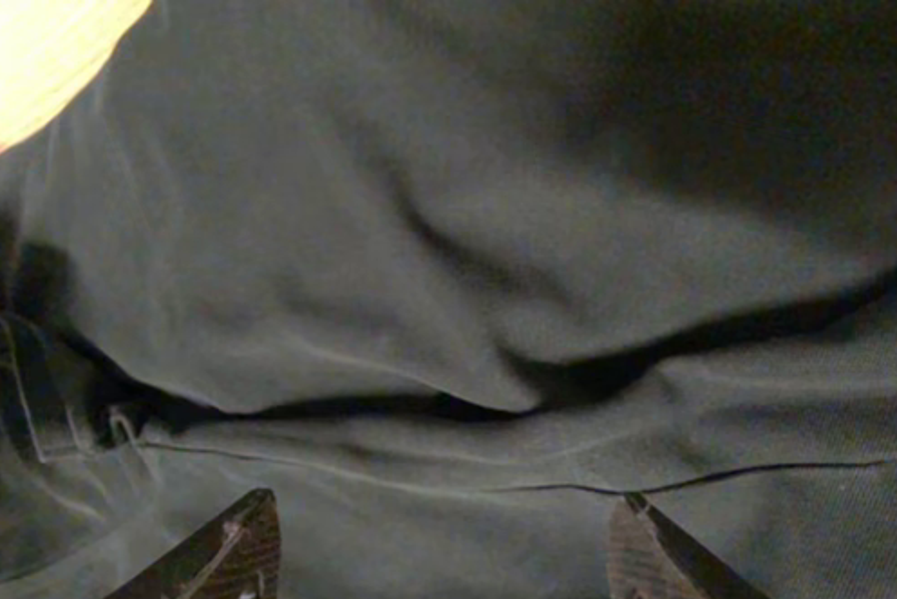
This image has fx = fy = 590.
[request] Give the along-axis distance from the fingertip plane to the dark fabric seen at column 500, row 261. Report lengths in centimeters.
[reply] 10.4
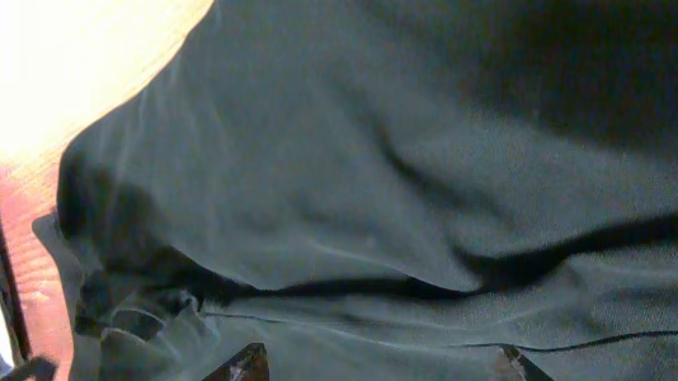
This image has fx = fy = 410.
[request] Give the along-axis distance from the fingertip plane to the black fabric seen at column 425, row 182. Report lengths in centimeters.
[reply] 10.7
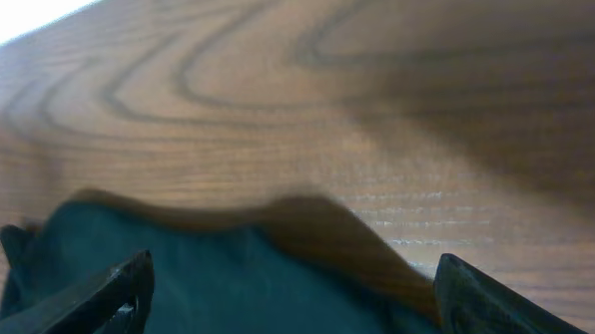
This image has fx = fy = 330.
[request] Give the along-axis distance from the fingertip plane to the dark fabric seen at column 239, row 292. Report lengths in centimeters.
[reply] 6.9
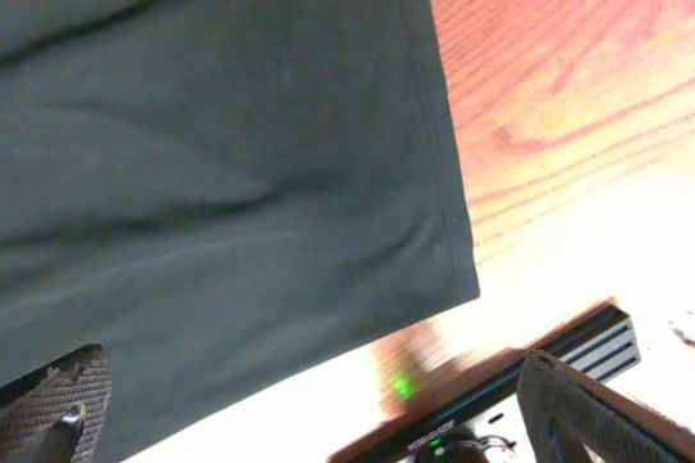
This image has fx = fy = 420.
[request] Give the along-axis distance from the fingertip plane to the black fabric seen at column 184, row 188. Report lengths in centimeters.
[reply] 17.6
